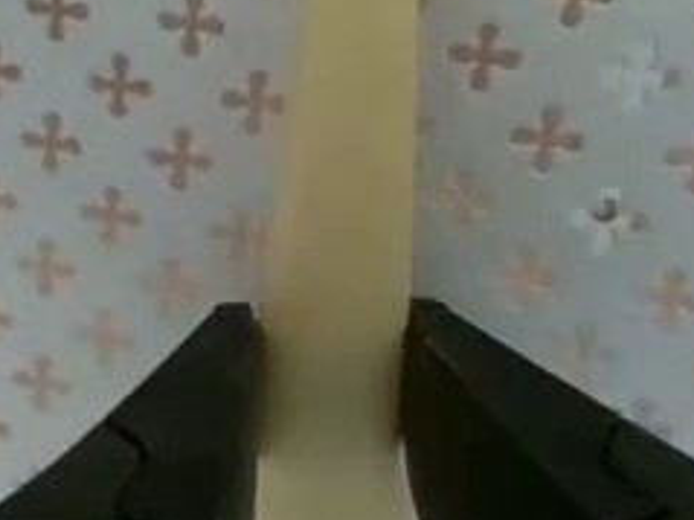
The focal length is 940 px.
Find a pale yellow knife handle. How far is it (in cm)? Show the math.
Position in the image: (338, 248)
Edge pixels: (267, 271), (406, 279)
Size in the image = √((406 − 267)² + (279 − 271)²) = 139 px
Actual size ≈ 1.5 cm
Depth = focal length × actual size ÷ size in the image = 940 × 1.5 ÷ 139 = 10.1 cm
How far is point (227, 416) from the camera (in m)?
0.075
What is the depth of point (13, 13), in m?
0.109
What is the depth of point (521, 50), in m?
0.100
